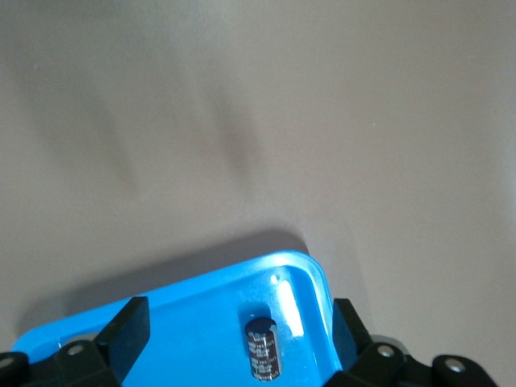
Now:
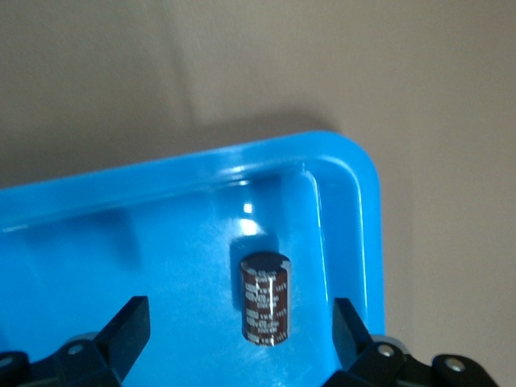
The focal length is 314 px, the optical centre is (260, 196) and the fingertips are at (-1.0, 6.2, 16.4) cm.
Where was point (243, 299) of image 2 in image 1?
[248, 351]
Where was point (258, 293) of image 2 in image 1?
[256, 347]
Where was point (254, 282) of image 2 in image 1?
[253, 341]
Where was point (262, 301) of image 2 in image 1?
[259, 353]
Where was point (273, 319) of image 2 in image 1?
[268, 363]
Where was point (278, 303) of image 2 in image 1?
[269, 353]
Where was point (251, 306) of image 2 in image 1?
[253, 356]
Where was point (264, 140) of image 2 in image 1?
[250, 259]
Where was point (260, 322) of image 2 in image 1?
[259, 366]
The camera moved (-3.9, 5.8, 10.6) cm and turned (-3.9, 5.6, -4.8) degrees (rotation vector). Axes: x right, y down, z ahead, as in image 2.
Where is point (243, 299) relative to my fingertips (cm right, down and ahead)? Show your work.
In image 1: (248, 351)
Lens distortion: small
With the camera's turn undone = (248, 351) rotated by (3.9, -5.6, 4.8) degrees = (206, 324)
Shift in x = 206 - 243 = -37 px
Pixels from centre = 206 - 260 = -54 px
Depth = (focal length * move right - pixels from centre * move ahead) / shift = (314 * (-3.9) - (-54) * 10.6) / (-37) = (-1224.6 - (-572.4)) / (-37) = -652.2 / (-37) = 17.6 cm
Right of the camera = (x - centre x) * depth / focal length = (243 - 260) * 17.6 / 314 = -1.0 cm
Down from the camera = (y - centre y) * depth / focal length = (299 - 196) * 17.6 / 314 = 5.8 cm
From the fingertips = (right, down, depth) - fingertips = (-1.0, 5.8, 17.6) - (-1.0, 6.2, 16.4) = (0.0, -0.4, 1.2) cm
If I closed now, would that point be between the fingertips? maybe
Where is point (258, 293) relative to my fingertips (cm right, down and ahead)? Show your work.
In image 1: (256, 347)
Lens distortion: small
With the camera's turn undone = (256, 347) rotated by (3.9, -5.6, 4.8) degrees = (214, 320)
Shift in x = 214 - 258 = -44 px
Pixels from centre = 214 - 260 = -46 px
Depth = (focal length * move right - pixels from centre * move ahead) / shift = (314 * (-3.9) - (-46) * 10.6) / (-44) = (-1224.6 - (-487.6)) / (-44) = -737 / (-44) = 16.8 cm
Right of the camera = (x - centre x) * depth / focal length = (258 - 260) * 16.8 / 314 = -0.1 cm
Down from the camera = (y - centre y) * depth / focal length = (293 - 196) * 16.8 / 314 = 5.2 cm
From the fingertips = (right, down, depth) - fingertips = (-0.1, 5.2, 16.8) - (-1.0, 6.2, 16.4) = (0.9, -1.0, 0.4) cm
If I closed now, would that point be between the fingertips? maybe
